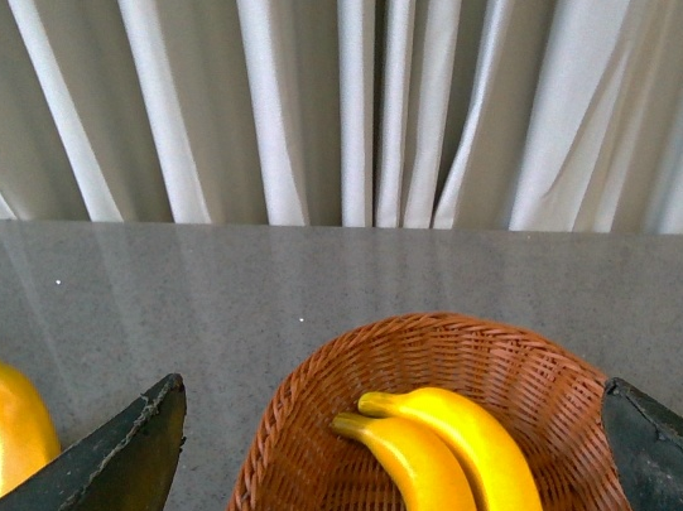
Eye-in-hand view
If I want the fingers aimed exactly at the brown woven wicker basket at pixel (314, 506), how do I shift them without going forward in inches? Digits only. Use signs: + is right and down. (-1.2, +8.2)
What distance separates the brown woven wicker basket from the camera in inches? Digits only. 12.3
